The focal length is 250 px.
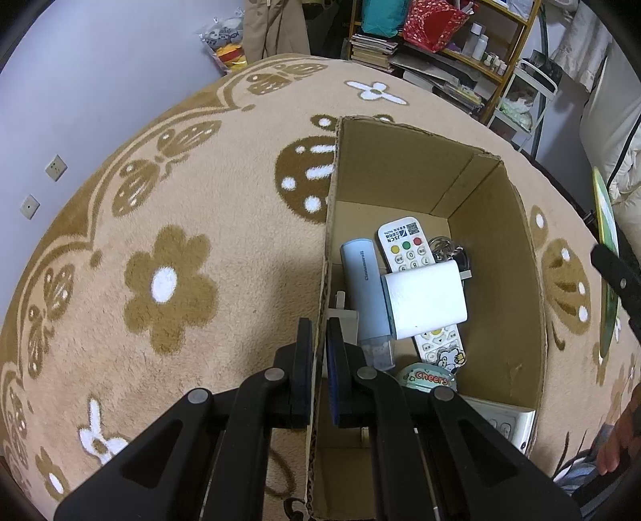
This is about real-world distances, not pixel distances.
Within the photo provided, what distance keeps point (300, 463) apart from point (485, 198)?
0.281m

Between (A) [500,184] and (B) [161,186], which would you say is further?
(B) [161,186]

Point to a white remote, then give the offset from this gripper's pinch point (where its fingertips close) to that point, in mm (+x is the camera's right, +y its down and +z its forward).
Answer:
[405, 249], offset (77, -46, 77)

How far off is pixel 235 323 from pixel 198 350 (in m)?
0.042

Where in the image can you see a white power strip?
[505,421]

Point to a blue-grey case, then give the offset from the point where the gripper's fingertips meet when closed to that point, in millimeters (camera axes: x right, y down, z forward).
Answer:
(363, 281), offset (36, -20, 59)

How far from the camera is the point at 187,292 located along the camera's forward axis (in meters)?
0.204

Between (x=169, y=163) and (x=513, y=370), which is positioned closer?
(x=513, y=370)

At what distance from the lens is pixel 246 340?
0.628ft

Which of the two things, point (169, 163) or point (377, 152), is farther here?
point (169, 163)

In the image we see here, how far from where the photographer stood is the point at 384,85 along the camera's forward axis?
0.366m

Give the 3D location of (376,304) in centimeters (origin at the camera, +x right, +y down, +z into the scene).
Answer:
(4.5, 3.2, 18.1)

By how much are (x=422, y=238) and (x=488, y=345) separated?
0.369 feet

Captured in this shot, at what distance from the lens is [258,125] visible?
11.50 inches

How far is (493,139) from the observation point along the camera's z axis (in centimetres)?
33.8

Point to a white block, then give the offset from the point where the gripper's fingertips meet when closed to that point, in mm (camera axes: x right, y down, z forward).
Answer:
(425, 299), offset (81, -7, 41)

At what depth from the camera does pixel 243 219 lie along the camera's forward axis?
0.767 feet

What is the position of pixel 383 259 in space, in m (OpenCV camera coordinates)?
(0.060, -0.003, 0.217)

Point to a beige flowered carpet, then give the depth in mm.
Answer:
[168,281], 207 mm

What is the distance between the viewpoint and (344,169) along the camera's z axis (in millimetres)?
202

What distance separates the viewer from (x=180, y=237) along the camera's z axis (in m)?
0.225

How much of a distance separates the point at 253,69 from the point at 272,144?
30.6 centimetres
